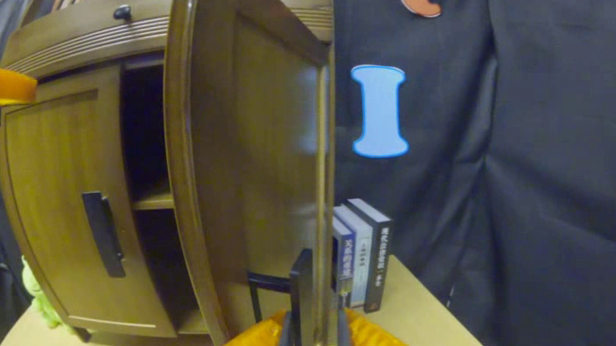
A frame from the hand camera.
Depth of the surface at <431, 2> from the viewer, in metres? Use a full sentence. The range from the camera to the surface at <431, 2> is 0.649 m.
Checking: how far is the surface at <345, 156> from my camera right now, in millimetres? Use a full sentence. The camera sees the surface at <345, 156> at a depth of 674 mm.
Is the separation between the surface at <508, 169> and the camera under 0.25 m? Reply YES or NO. NO
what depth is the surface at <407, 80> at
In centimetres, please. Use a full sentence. From the viewpoint of this photo, the surface at <407, 80> is 65.9 cm away.
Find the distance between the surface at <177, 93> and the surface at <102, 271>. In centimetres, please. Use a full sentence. The surface at <177, 93> and the surface at <102, 271> sit about 32.8 cm from each other.
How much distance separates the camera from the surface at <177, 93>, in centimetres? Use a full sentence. From the lens, the surface at <177, 93> is about 10.3 cm away.
